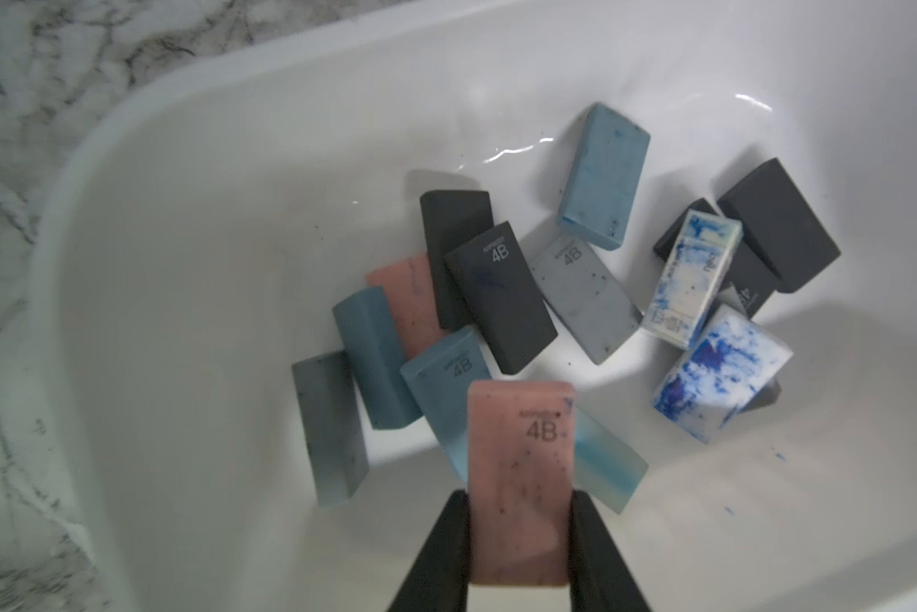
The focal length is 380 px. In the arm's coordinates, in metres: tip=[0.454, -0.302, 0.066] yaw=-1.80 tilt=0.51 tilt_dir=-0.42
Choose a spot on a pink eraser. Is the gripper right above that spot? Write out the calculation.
Pink eraser: at (520, 432)
Going straight down, the gripper lands at: (512, 508)
Gap right in the picture: about 0.000 m
Gap up in the picture: about 0.021 m
Picture right, in the arm's axes = (cos(yaw), sin(yaw)) = (cos(-1.80), sin(-1.80)) = (-0.227, -0.974)
Picture up, in the arm's axes = (-sin(yaw), cos(yaw)) = (0.974, -0.227)
Move = gap right * picture right + gap up * picture up = 0.000 * (-0.227, -0.974) + 0.021 * (0.974, -0.227) = (0.020, -0.005) m
Target = tip + move = (0.454, -0.302) + (0.020, -0.005) = (0.474, -0.307) m
Distance to move = sqrt(0.020^2 + (-0.005)^2) = 0.021 m
Lined up (within 0.02 m)? 0.021 >= 0.02, so no
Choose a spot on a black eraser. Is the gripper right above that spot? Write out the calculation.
Black eraser: at (486, 264)
Going straight down, the gripper lands at: (512, 508)
Gap right in the picture: about -0.006 m
Gap up in the picture: about 0.059 m
Picture right, in the arm's axes = (cos(yaw), sin(yaw)) = (cos(-1.80), sin(-1.80)) = (-0.227, -0.974)
Picture up, in the arm's axes = (-sin(yaw), cos(yaw)) = (0.974, -0.227)
Move = gap right * picture right + gap up * picture up = -0.006 * (-0.227, -0.974) + 0.059 * (0.974, -0.227) = (0.059, -0.008) m
Target = tip + move = (0.454, -0.302) + (0.059, -0.008) = (0.513, -0.310) m
Distance to move = sqrt(0.059^2 + (-0.008)^2) = 0.060 m
Lined up (within 0.02 m)? 0.060 >= 0.02, so no
